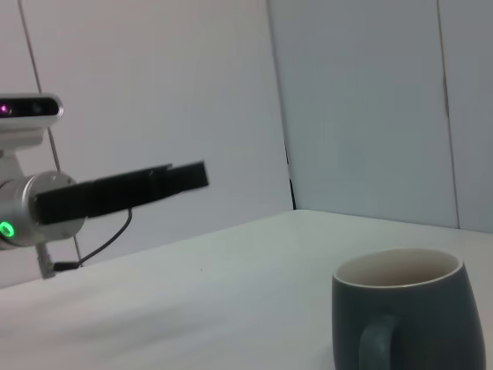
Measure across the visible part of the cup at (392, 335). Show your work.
True span ≈ 8.7 cm
Edges: (333, 335), (481, 335)
Span in the image = 481 - 333 = 148 px
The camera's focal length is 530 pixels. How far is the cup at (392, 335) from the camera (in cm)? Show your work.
Depth = focal length × true span / span in the image = 530 × 8.7 / 148 = 31.2 cm
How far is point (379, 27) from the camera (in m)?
0.75
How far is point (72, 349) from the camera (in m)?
0.51
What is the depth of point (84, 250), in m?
0.83
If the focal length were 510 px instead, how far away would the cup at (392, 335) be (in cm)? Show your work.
Depth = focal length × true span / span in the image = 510 × 8.7 / 148 = 30.0 cm
